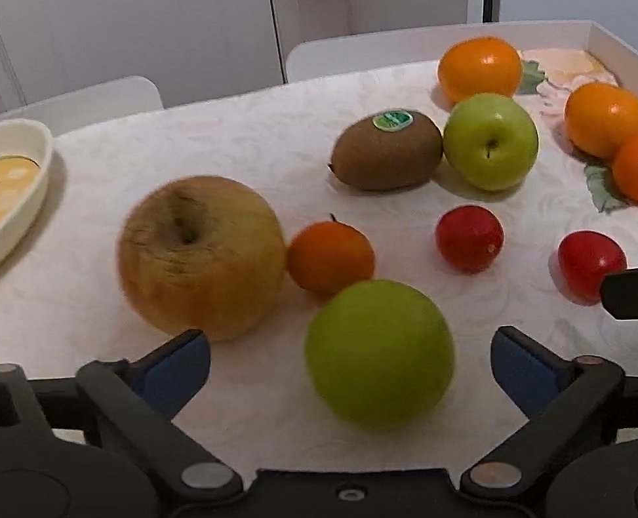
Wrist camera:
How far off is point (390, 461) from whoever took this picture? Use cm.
17 cm
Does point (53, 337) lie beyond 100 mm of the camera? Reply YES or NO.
YES
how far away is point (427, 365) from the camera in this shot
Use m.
0.16 m
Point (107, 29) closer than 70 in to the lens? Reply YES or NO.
YES
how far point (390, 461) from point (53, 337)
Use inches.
7 in
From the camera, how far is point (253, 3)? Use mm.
1110 mm
